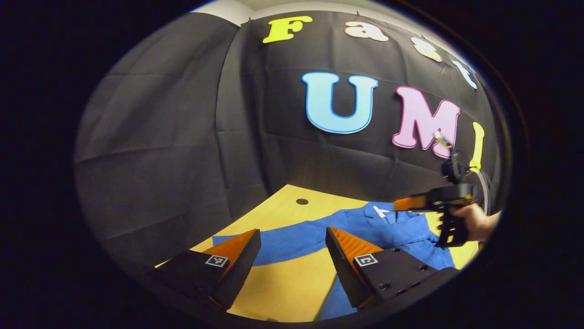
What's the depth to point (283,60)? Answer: Roughly 0.558m.
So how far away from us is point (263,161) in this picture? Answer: Roughly 0.840m.
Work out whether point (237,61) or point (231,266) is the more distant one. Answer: Point (237,61).
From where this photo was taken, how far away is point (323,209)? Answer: Roughly 0.573m.
